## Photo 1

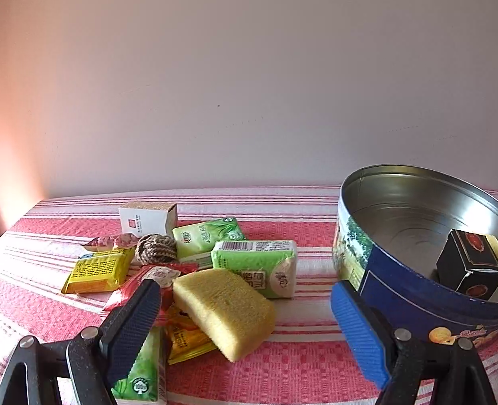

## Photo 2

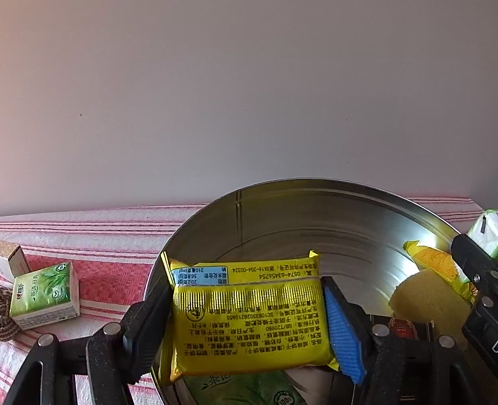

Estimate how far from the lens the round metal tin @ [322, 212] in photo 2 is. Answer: Maybe 25.3 cm.
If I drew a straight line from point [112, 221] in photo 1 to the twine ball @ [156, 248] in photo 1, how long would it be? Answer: Best guess: 18.2 cm.
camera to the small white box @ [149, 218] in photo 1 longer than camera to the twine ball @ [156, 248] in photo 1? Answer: Yes
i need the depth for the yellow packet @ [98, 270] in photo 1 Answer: It's 21.2 cm away.
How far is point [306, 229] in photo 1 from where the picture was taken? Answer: 30.1 cm or so.
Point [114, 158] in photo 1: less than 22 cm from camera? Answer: No
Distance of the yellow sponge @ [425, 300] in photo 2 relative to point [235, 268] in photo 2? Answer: My estimate is 13.6 cm.
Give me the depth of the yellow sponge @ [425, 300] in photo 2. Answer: I'd say 12.8 cm.
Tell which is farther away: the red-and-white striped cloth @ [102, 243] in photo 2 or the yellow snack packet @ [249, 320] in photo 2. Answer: My answer is the red-and-white striped cloth.
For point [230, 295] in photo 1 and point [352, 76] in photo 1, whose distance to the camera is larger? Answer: It's point [352, 76] in photo 1.
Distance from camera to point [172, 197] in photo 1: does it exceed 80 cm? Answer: No
